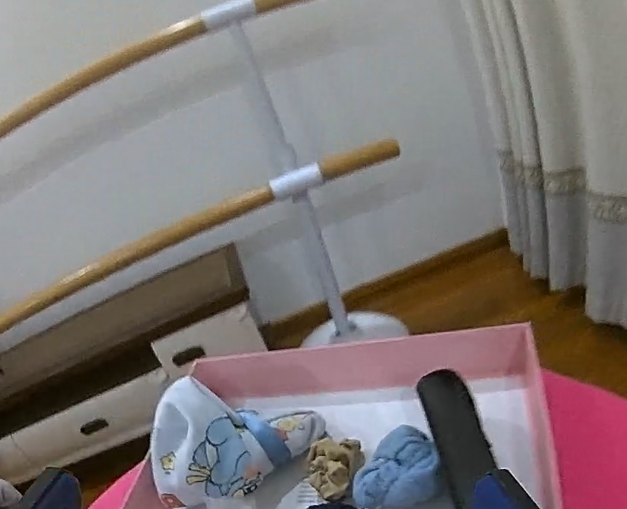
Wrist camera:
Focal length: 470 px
* **point 199,76 distance from viewpoint:** 1.31 m
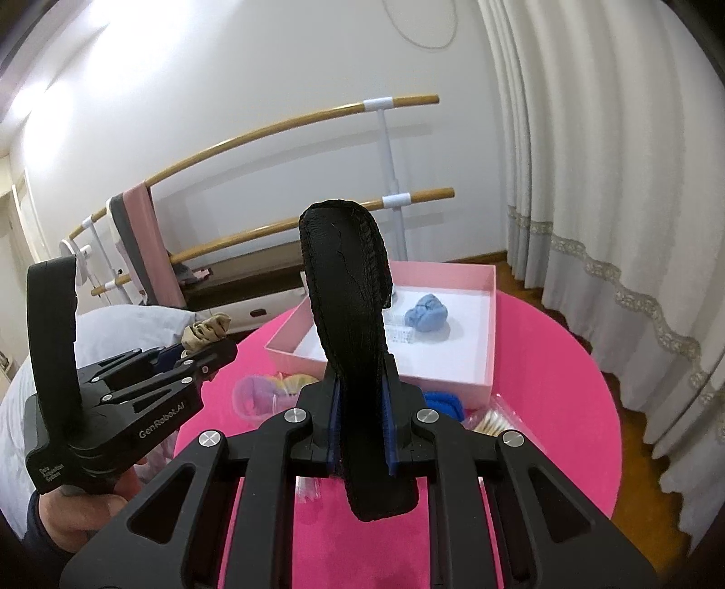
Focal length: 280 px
* **point 505,112 distance from viewpoint:** 1.12 m
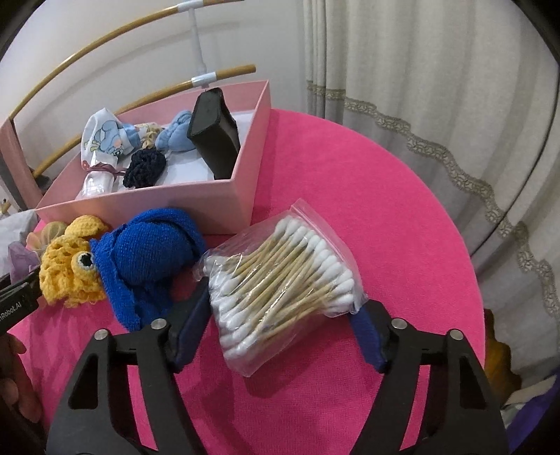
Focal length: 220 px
* **point 290,303 distance from viewpoint:** 0.09 m
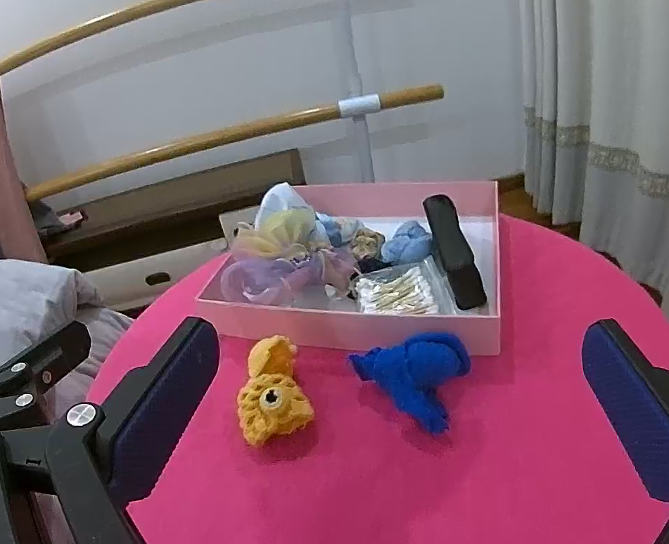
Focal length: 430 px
* **point 128,262 distance from viewpoint:** 1.48 m
